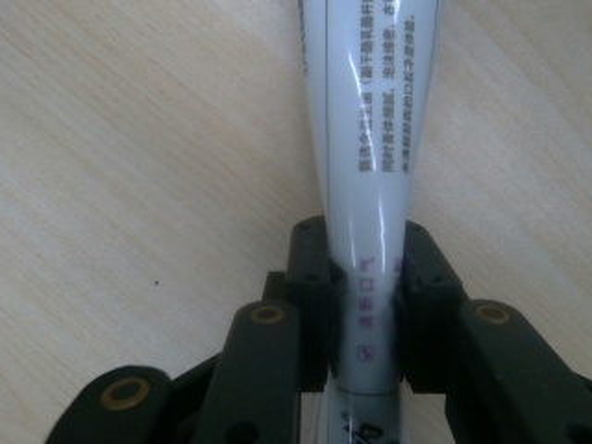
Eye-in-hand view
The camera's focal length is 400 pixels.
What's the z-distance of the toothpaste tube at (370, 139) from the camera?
I'd estimate 72 mm.
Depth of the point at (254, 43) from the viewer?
Looks like 111 mm.
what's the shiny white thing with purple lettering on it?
A tube, likely toothpaste
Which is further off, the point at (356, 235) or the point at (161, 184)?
The point at (161, 184), I'd say.
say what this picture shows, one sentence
A black gripper is closed around a white tube with Chinese text, over a light wood-grain surface.
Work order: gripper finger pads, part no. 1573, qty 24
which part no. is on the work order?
1573
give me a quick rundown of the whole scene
The view looks down at a pale wood-grain surface with a small dark speck on the left. Black gripper fingers come in from the bottom and hold a white printed tube between them. Nothing else is on the visible part of the surface.
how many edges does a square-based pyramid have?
A square-based pyramid has eight edges.
